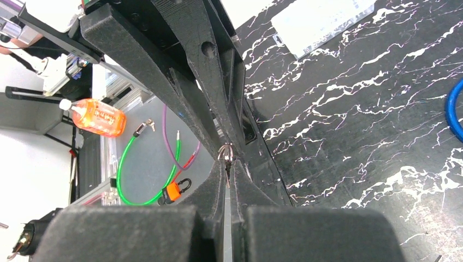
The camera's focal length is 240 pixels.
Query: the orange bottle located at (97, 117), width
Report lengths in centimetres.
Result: ~10.3 cm
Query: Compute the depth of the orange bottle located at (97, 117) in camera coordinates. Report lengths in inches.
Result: ~30.1 in
